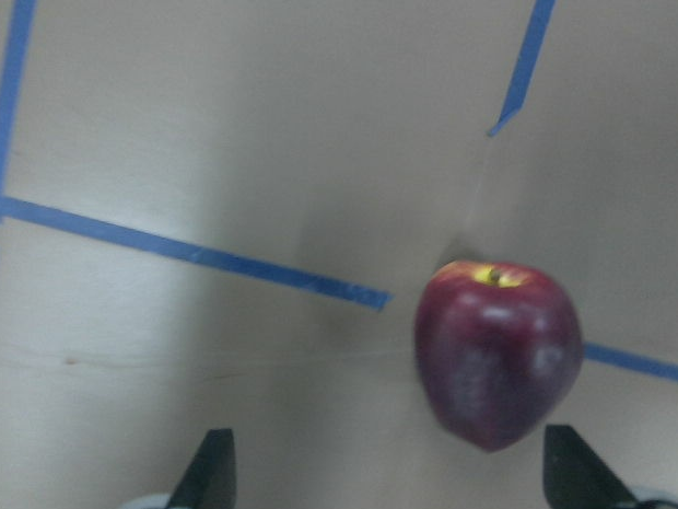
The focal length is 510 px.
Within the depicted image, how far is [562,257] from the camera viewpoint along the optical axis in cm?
27.3

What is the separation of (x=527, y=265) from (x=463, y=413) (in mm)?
93

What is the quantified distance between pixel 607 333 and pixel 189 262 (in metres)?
0.23

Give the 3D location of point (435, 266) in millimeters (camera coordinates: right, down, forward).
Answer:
(52, 6, 271)

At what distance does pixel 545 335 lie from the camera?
0.21 m

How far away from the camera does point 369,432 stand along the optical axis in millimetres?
282

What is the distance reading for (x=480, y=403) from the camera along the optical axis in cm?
22.0

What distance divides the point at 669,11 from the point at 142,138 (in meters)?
0.28

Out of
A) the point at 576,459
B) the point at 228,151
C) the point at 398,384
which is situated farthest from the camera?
the point at 398,384

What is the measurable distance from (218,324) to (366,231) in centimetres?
9.3

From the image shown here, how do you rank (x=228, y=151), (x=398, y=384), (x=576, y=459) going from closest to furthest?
1. (x=576, y=459)
2. (x=228, y=151)
3. (x=398, y=384)

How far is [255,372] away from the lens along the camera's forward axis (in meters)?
0.28

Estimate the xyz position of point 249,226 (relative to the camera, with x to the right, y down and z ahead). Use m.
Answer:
(-0.046, -0.015, 0.264)

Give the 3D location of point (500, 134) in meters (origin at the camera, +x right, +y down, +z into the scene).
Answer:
(0.084, -0.063, 0.263)

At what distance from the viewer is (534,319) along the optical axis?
0.21 metres

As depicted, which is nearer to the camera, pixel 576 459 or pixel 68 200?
pixel 576 459

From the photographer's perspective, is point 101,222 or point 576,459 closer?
point 576,459

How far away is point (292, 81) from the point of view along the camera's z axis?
255 mm

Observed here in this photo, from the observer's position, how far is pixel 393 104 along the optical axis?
0.848 ft

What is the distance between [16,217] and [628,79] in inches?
12.68

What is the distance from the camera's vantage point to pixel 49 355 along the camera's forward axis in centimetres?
27.0

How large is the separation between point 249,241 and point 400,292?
3.33 inches

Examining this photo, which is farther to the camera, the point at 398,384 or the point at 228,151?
the point at 398,384
